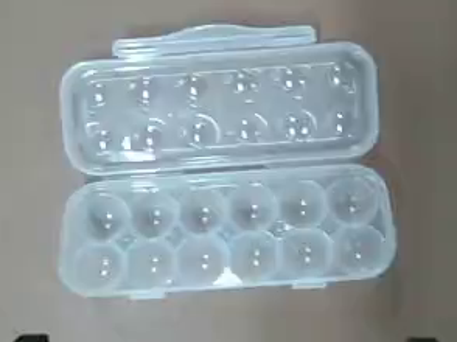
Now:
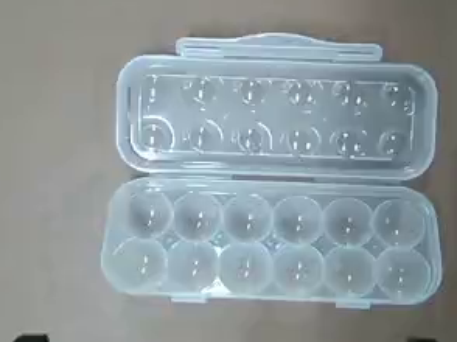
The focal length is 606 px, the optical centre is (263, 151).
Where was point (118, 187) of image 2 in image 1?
[72, 193]
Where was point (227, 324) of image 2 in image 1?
[196, 318]
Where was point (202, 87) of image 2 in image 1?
[146, 87]
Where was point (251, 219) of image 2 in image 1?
[206, 212]
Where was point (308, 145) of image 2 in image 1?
[256, 133]
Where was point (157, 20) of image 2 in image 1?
[94, 27]
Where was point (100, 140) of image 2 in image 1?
[51, 150]
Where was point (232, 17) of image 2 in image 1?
[167, 16]
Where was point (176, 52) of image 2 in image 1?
[114, 55]
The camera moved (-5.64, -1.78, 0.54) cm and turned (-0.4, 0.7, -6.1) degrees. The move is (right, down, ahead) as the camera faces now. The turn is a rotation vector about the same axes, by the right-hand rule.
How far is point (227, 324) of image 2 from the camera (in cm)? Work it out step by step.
In image 1: (196, 318)
Lens distortion: small
Corrected for the turn = (196, 318) rotated by (0.4, -0.7, 6.1) degrees = (171, 305)
Parallax in x = 171 − 227 = -56 px
Pixels from centre = 171 − 263 = -92 px
Depth = (focal length × move right − pixels from centre × move ahead) ÷ parallax = (606 × (-5.64) − (-92) × 0.54) ÷ (-56) = (-3417.84 − (-49.68)) ÷ (-56) = -3368.16 ÷ (-56) = 60.1 cm
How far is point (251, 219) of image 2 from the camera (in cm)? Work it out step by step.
In image 1: (206, 212)
Lens distortion: small
Corrected for the turn = (206, 212) rotated by (0.4, -0.7, 6.1) degrees = (193, 201)
Parallax in x = 193 − 251 = -58 px
Pixels from centre = 193 − 263 = -70 px
Depth = (focal length × move right − pixels from centre × move ahead) ÷ parallax = (606 × (-5.64) − (-70) × 0.54) ÷ (-58) = (-3417.84 − (-37.8)) ÷ (-58) = -3380.04 ÷ (-58) = 58.3 cm
